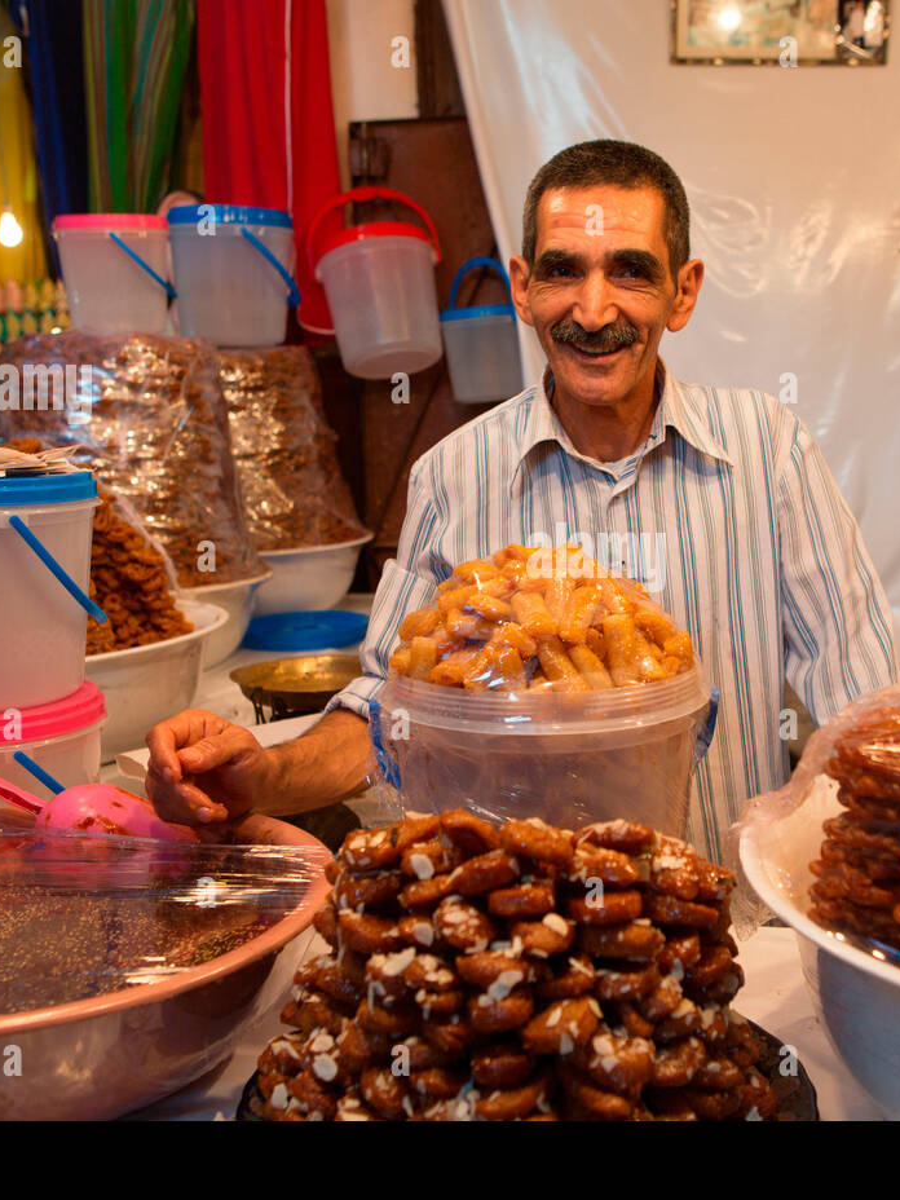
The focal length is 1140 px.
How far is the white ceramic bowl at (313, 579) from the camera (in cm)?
338.5
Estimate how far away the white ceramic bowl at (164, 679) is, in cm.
201.4
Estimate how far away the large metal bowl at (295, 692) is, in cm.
213.5
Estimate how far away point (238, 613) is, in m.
2.64
